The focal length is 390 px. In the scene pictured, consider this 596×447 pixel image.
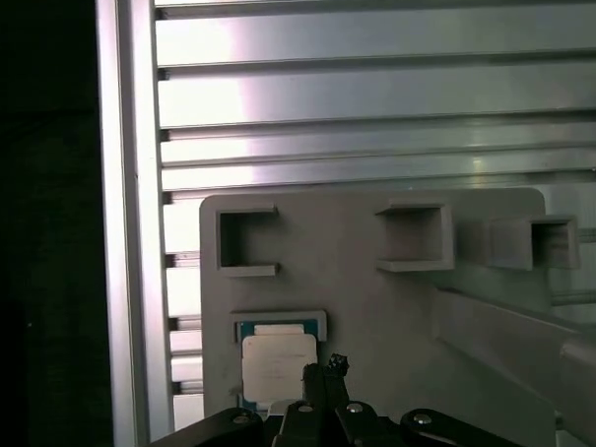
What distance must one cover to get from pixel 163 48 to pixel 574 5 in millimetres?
272

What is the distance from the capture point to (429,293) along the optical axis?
0.240 m

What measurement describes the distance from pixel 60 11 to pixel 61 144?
0.370m

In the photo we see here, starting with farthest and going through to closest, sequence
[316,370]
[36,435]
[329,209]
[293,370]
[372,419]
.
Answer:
[36,435] → [329,209] → [293,370] → [316,370] → [372,419]

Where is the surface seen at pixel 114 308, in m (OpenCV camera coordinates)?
(-0.115, 0.053, 0.242)

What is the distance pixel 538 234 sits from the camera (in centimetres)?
22.7

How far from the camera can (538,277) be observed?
0.244 m

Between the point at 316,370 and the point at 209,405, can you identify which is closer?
the point at 316,370

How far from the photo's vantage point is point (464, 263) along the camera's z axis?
0.797 ft

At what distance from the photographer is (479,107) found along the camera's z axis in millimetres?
253

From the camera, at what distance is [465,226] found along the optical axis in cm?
24.4

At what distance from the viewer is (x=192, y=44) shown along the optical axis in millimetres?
251

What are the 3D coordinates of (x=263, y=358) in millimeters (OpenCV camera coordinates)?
(-20, 78, 222)

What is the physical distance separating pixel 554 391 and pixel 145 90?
0.260 m

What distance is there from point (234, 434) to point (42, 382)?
1.234 meters

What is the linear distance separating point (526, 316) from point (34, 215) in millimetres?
1241

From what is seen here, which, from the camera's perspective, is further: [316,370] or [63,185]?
[63,185]

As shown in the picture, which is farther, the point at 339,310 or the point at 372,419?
the point at 339,310

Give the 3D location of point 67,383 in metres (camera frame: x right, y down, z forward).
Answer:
(-0.633, 0.440, 1.055)

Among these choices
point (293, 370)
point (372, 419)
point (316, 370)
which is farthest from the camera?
point (293, 370)

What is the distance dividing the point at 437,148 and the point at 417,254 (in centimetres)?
7.1

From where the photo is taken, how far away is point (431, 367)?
239 millimetres

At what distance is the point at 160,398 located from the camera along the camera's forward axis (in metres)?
0.242
